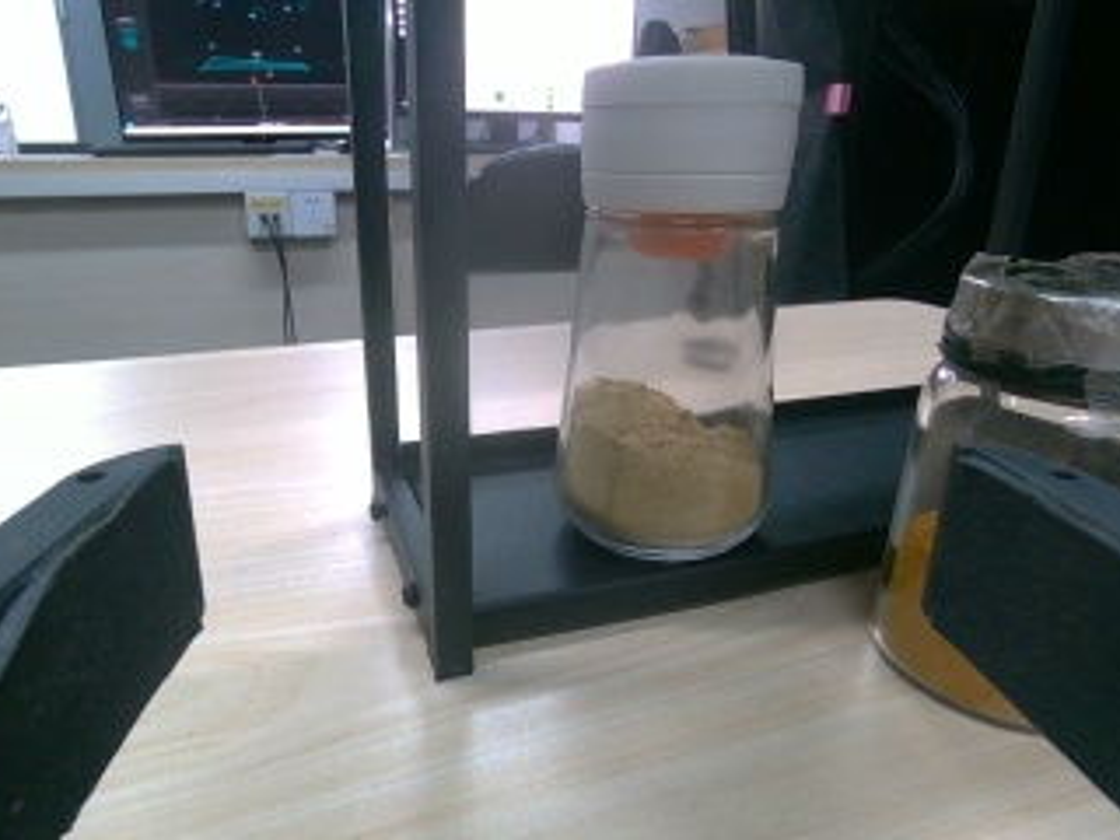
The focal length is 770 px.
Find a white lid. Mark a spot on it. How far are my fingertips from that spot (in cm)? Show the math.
Where the fingertips would meet: pixel (551, 473), depth ≈ 11.4 cm
White lid: pixel (691, 113), depth ≈ 18.2 cm
Forward = object depth - fingertip depth = 18.2 - 11.4 = 6.8 cm
Right of the fingertips ≈ 3.9 cm
Down from the fingertips ≈ -8.1 cm
Total distance = sqrt(forward^2 + right^2 + down^2) = sqrt(6.8^2 + 3.9^2 + (-8.1)^2) = 11.3 cm
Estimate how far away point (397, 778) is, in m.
0.162
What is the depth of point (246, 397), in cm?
41.4
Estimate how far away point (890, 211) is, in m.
1.489
